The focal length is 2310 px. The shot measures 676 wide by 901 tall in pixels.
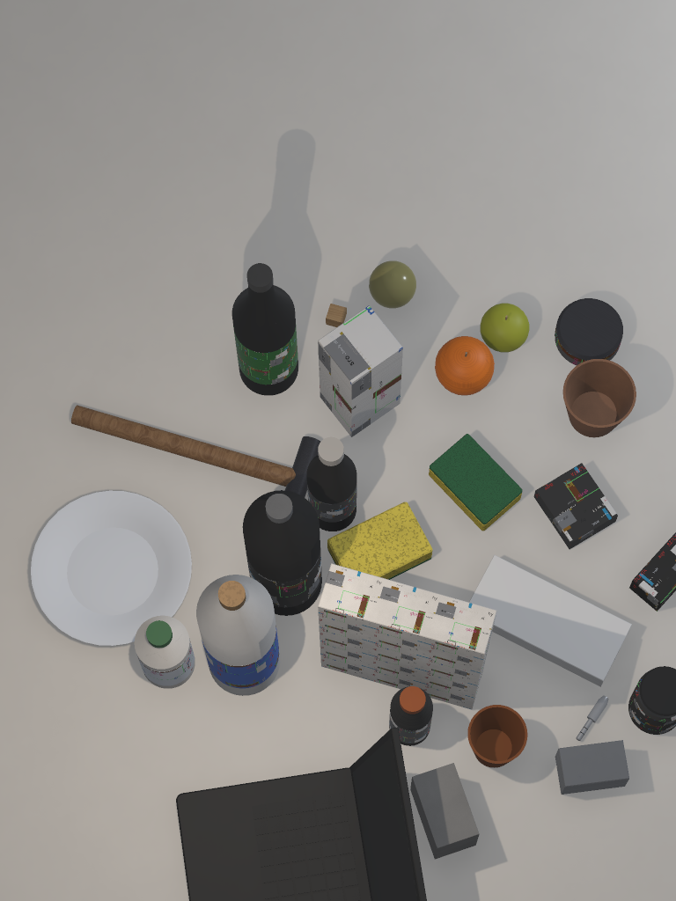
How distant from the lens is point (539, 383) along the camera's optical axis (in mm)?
2940

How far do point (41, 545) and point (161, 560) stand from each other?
149mm

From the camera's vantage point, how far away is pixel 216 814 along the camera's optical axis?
275.3 cm

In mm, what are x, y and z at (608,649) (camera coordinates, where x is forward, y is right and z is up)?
(2794, 328, -242)

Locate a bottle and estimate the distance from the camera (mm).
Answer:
(265,334), 2752 mm

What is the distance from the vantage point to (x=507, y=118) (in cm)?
306.1

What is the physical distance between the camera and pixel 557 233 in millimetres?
3007

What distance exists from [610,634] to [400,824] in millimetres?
392

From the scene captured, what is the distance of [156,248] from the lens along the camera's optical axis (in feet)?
9.855

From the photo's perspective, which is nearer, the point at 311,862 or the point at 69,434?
the point at 311,862

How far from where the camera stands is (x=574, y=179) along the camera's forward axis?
9.948 feet

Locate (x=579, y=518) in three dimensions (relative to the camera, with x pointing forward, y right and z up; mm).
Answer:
(2852, 299, -84)

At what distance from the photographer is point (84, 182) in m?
3.035

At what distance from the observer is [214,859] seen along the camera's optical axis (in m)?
2.736

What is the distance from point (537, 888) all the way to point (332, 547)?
47.8 cm

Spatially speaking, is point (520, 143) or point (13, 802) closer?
point (13, 802)

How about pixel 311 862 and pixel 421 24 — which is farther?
pixel 421 24

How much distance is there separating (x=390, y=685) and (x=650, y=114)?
850mm
